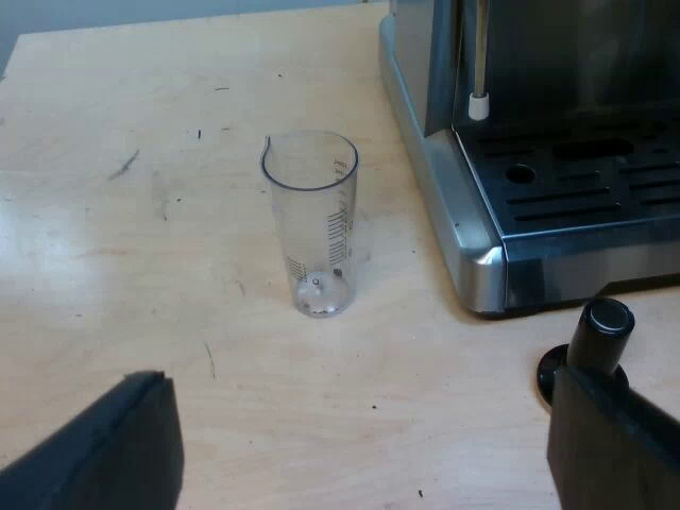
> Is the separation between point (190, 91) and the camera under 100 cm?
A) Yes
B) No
A) Yes
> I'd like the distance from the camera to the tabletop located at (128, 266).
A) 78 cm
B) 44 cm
B) 44 cm
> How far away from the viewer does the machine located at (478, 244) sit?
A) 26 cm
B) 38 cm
B) 38 cm
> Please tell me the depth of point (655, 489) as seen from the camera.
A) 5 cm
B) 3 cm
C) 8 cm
C) 8 cm
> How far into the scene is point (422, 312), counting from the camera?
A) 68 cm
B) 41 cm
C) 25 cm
B) 41 cm
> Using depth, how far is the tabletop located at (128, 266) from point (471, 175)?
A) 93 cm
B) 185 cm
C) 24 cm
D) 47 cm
C) 24 cm
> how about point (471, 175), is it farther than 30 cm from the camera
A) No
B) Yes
B) Yes
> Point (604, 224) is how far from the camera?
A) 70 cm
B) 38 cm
B) 38 cm
